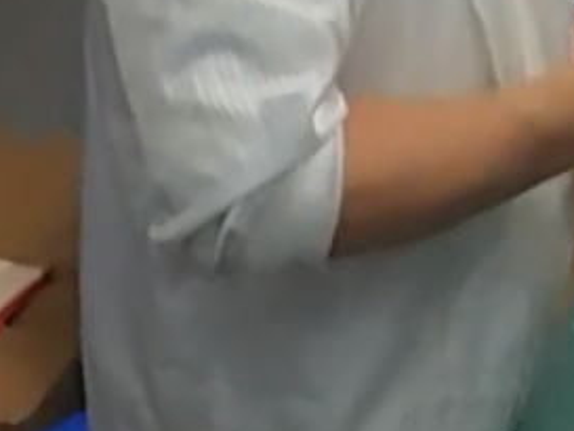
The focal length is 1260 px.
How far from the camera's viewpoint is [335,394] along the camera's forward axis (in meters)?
0.820

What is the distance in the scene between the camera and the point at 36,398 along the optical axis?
177.4cm

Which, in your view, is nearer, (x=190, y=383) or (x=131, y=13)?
(x=131, y=13)

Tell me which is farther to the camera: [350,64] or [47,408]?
[47,408]

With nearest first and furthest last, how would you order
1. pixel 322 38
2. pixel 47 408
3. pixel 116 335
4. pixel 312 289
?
1. pixel 322 38
2. pixel 312 289
3. pixel 116 335
4. pixel 47 408

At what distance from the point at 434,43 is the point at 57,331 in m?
1.129

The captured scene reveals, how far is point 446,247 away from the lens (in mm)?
771

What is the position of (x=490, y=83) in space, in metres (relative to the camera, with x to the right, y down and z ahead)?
(0.124, -0.080, 0.766)

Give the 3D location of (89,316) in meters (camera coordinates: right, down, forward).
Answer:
(-0.139, 0.072, 0.900)

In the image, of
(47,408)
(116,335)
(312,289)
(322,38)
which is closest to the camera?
(322,38)

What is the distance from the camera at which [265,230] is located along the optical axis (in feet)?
2.249

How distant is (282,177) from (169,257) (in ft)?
0.533

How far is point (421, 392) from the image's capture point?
815mm

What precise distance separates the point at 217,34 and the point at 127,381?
309mm

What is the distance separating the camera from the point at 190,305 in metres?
0.816

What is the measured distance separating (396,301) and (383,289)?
0.012m

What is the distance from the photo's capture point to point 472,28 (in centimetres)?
75.9

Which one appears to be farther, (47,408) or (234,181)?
(47,408)

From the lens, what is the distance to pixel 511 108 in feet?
2.323

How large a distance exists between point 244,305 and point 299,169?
0.160 m

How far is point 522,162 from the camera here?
0.731 m

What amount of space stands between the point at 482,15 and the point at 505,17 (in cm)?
3.3

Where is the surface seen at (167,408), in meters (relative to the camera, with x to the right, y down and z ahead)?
(-0.082, 0.133, 0.866)
